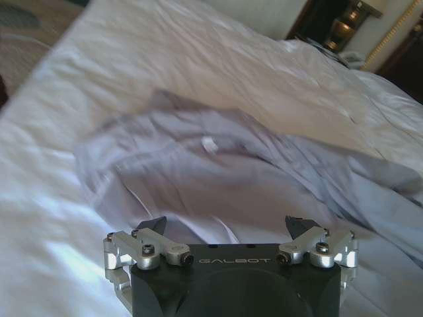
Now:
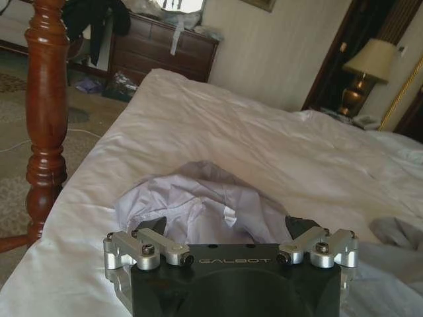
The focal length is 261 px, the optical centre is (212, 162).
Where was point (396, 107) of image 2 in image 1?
[384, 45]
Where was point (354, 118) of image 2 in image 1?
[339, 54]
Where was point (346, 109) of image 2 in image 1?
[333, 43]
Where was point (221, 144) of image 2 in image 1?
[200, 73]
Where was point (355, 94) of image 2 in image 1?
[345, 26]
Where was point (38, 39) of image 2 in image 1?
out of view
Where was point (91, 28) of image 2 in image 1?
out of view
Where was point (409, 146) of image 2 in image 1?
[388, 90]
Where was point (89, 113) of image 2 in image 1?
[39, 18]
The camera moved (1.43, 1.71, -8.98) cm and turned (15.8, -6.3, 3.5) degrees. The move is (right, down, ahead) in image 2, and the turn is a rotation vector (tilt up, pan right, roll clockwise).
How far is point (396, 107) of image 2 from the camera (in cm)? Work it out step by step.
Match in image 1: (384, 45)
Lens distortion: small
Corrected for the turn = (384, 45) rotated by (-15.8, 6.3, -3.5) degrees = (405, 107)
Parallax in x = 405 - 396 = 9 px, too small to triangulate
Estimated depth ≈ 236.0 cm
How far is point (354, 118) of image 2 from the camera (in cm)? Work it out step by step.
Match in image 1: (339, 54)
Lens distortion: small
Corrected for the turn = (339, 54) rotated by (-15.8, 6.3, -3.5) degrees = (360, 120)
Parallax in x = 360 - 354 = 6 px, too small to triangulate
Estimated depth ≈ 244.7 cm
